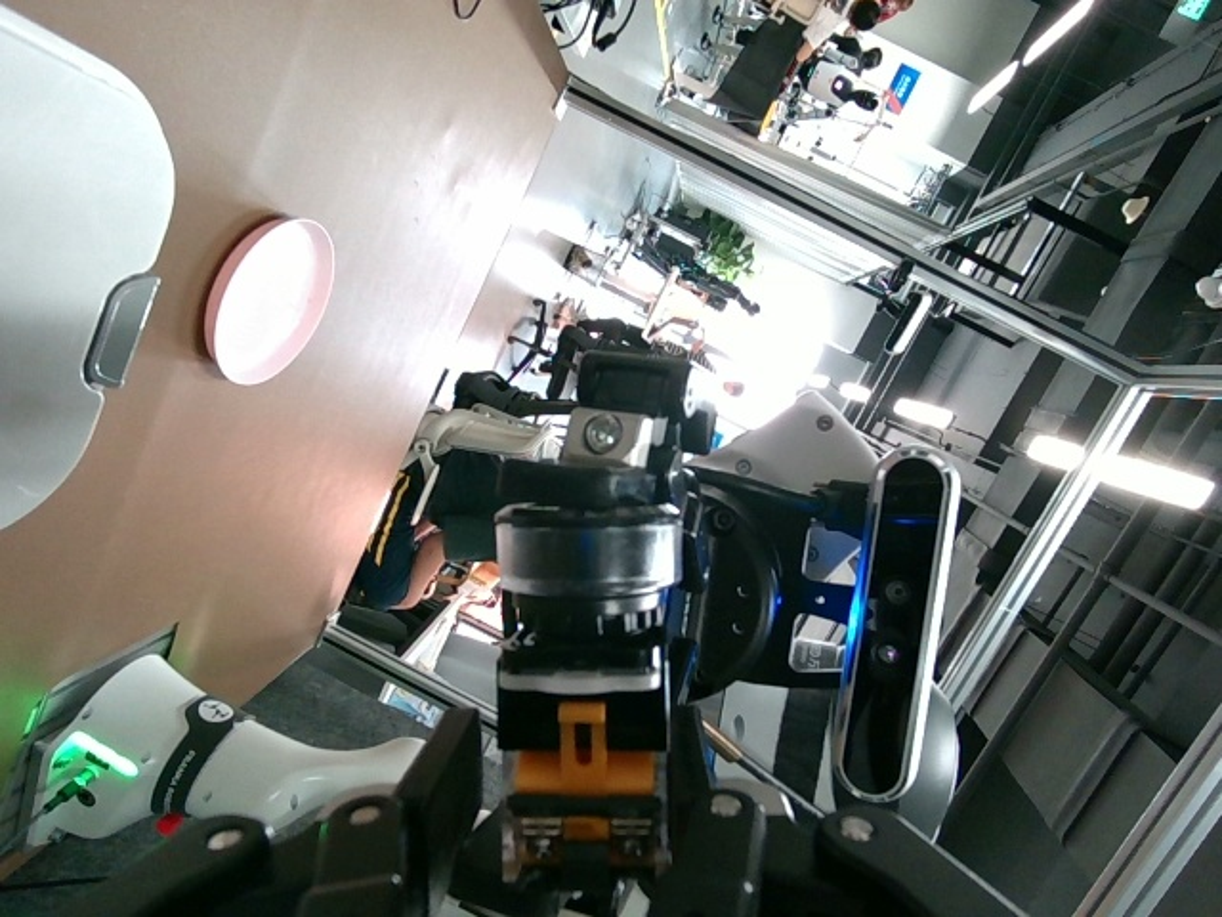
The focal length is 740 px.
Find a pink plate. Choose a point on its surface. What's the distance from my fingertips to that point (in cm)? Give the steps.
Where the fingertips would meet: at (571, 746), depth ≈ 16.4 cm
Pink plate: at (270, 295), depth ≈ 78.3 cm
Forward = object depth - fingertip depth = 78.3 - 16.4 = 61.9 cm
Right of the fingertips ≈ -36.0 cm
Down from the fingertips ≈ -24.5 cm
Straight-line distance = √(forward² + right² + down²) = √(61.9² + (-36.0)² + (-24.5)²) = 75.7 cm
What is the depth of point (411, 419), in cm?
146.1
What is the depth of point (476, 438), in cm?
236.0
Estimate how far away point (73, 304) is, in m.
0.354
